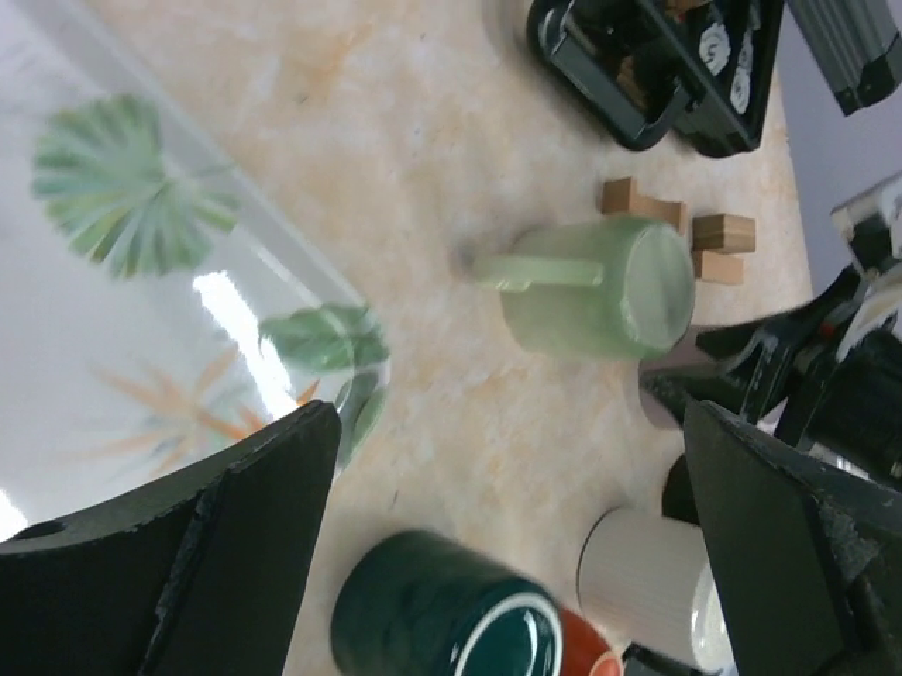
The left/right gap between the gripper fingers and the dark teal mug seen at (439, 616) measures 31 mm to the left.
For alignment with the floral tray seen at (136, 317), the direction of travel is left.
Relative to the gripper, the light green mug seen at (592, 280) is on the right.
Counting only the direction the gripper points, the floral tray is ahead of the jaw tips by 79 mm.
